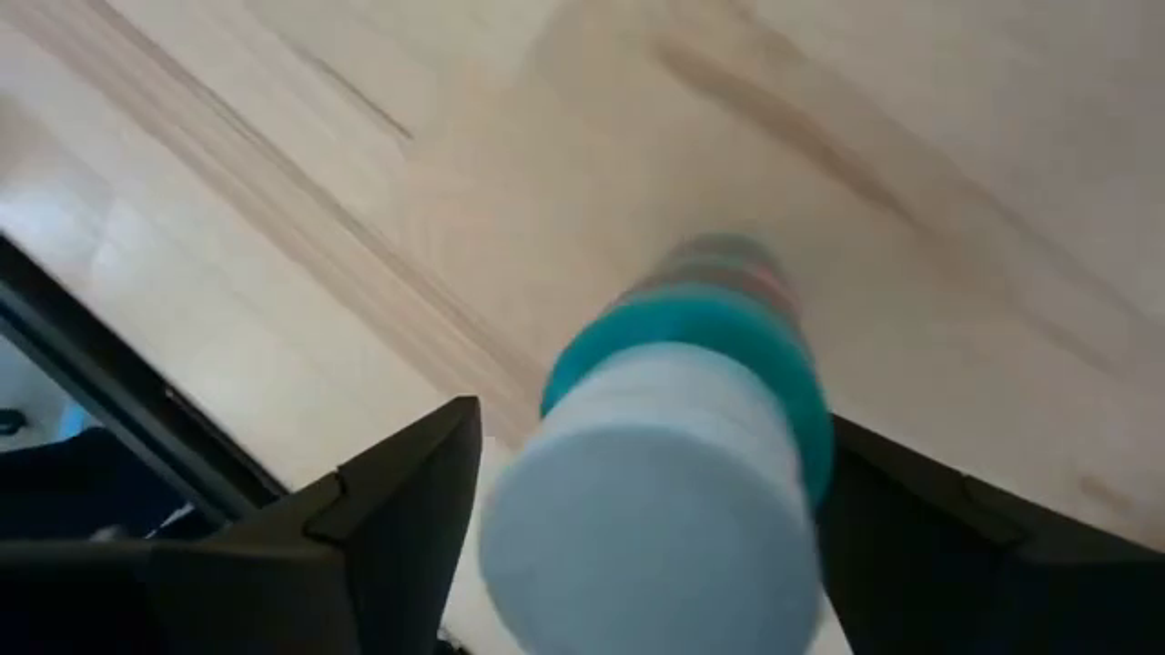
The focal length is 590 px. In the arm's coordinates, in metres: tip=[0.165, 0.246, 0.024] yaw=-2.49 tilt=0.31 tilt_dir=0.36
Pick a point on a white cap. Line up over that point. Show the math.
White cap: at (638, 519)
Going straight down, the gripper lands at: (636, 424)
Error right in the picture: about 0.010 m
Error up in the picture: about 0.015 m (as if seen from straight overhead; perspective puts the point's pixel below the landing spot)
Picture right, in the arm's axes = (cos(yaw), sin(yaw)) = (cos(-2.49), sin(-2.49)) = (-0.795, -0.606)
Picture up, in the arm's axes = (-sin(yaw), cos(yaw)) = (0.606, -0.795)
Move = error right * picture right + error up * picture up = 0.010 * (-0.795, -0.606) + 0.015 * (0.606, -0.795) = (0.001, -0.018) m
Target = tip + move = (0.165, 0.246) + (0.001, -0.018) = (0.166, 0.228) m
Length of the move = sqrt(0.001^2 + (-0.018)^2) = 0.018 m
Lined up already (within 0.02 m)? 0.018 < 0.02, so yes
